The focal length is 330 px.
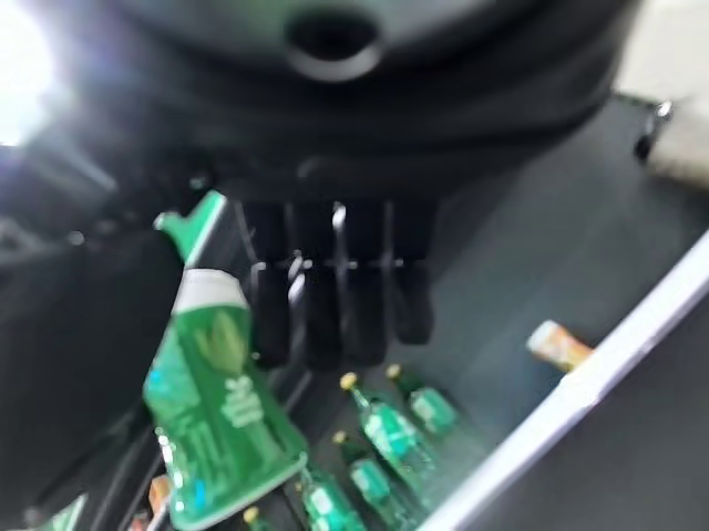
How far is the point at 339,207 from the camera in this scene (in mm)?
104

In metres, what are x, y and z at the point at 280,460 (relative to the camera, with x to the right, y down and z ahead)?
(-0.023, 0.059, 0.107)

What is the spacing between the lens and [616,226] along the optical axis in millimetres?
493

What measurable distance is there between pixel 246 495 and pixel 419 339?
6.9 centimetres

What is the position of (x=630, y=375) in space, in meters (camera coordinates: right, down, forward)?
(0.261, 0.093, 0.314)

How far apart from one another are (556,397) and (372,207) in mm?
343

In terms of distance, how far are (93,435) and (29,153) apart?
2.02 inches

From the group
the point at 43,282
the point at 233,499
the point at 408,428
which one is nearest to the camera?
the point at 43,282

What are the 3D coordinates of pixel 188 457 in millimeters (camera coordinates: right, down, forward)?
(-48, 53, 98)

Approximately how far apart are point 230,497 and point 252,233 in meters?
0.082

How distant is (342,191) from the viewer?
0.076 m

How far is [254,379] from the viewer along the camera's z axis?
11.5cm

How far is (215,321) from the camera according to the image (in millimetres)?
118

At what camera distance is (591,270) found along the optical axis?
1.647ft

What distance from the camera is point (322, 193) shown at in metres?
0.076

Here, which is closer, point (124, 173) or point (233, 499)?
point (124, 173)

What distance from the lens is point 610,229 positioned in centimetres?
49.6

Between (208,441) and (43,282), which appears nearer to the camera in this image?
(43,282)

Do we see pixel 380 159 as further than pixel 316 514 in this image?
No

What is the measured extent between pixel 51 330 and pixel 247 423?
0.219ft

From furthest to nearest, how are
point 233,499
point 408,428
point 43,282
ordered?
point 408,428, point 233,499, point 43,282

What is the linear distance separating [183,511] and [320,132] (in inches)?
4.24

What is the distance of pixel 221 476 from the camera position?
9.6 cm
